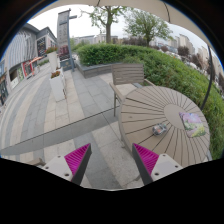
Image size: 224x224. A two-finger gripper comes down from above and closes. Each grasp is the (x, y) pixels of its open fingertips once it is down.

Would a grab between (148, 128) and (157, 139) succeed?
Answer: No

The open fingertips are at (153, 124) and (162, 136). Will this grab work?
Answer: Yes

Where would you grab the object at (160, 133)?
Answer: [[155, 124], [163, 134]]

